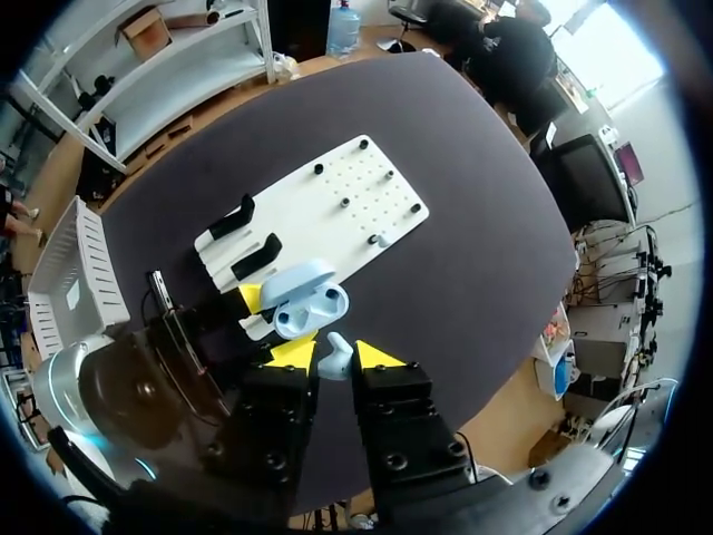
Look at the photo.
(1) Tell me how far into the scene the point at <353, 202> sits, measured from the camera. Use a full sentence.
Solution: From the look of it, the point at <353, 202> is 30.8 centimeters from the camera.
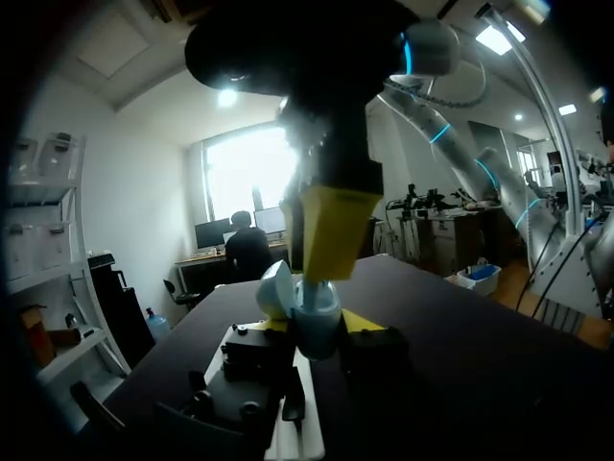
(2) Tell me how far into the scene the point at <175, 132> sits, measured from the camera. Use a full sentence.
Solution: From the look of it, the point at <175, 132> is 199.3 centimeters from the camera.
